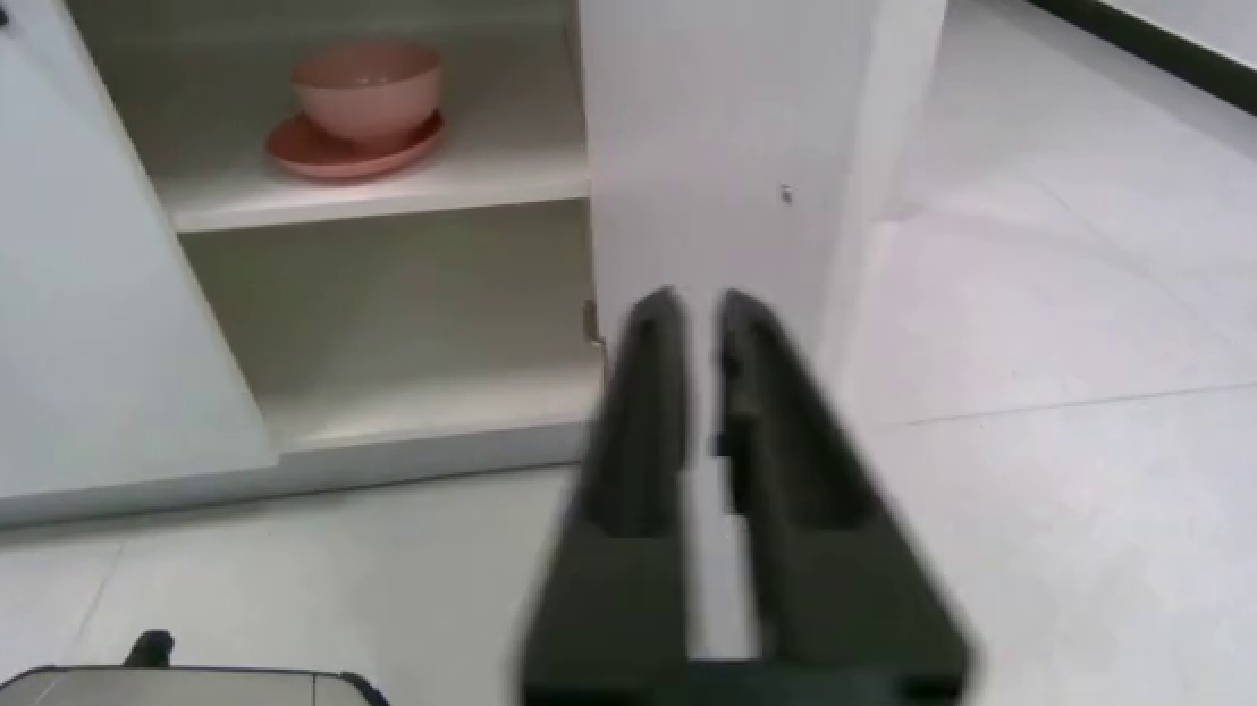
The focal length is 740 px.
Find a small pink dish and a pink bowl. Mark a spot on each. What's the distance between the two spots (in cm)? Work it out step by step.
Small pink dish: at (314, 155), depth ≈ 67.6 cm
Pink bowl: at (384, 94), depth ≈ 64.5 cm
Offset in the image plane ≈ 8.9 cm
Depth offset = 67.6 − 64.5 = 3.1 cm
Distance = √(offset in the image plane² + depth offset²) = √(8.9² + 3.1²) = 9.4 cm
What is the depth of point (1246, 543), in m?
0.810
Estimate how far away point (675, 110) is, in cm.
39.6
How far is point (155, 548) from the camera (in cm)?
82.5
